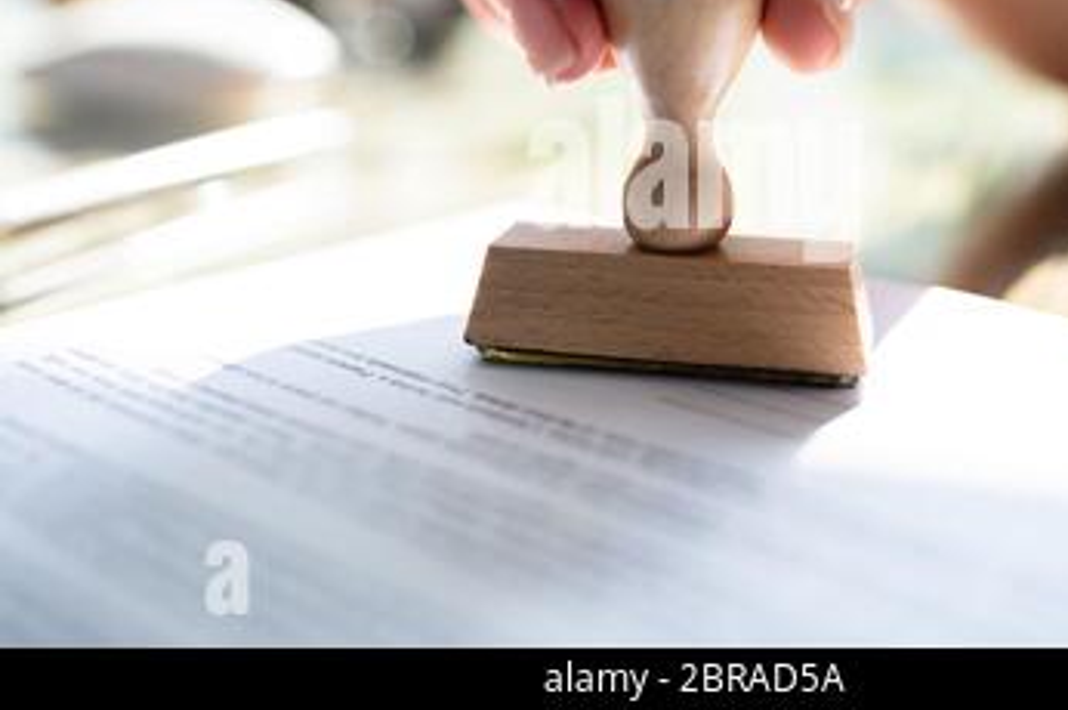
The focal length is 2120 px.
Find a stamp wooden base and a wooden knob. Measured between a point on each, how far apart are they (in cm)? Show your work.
Stamp wooden base: at (671, 307), depth ~ 35.0 cm
Wooden knob: at (683, 41), depth ~ 33.9 cm
Gap across the image ~ 4.3 cm
Depth gap = 35.0 - 33.9 = 1.1 cm
Total distance = sqrt(gap across the image**2 + depth gap**2) = sqrt(4.3**2 + 1.1**2) = 4.4 cm
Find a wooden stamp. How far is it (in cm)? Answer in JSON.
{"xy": [677, 186], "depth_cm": 35.2}
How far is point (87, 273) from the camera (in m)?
0.43
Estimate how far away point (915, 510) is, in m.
0.30
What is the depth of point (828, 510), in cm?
30.5
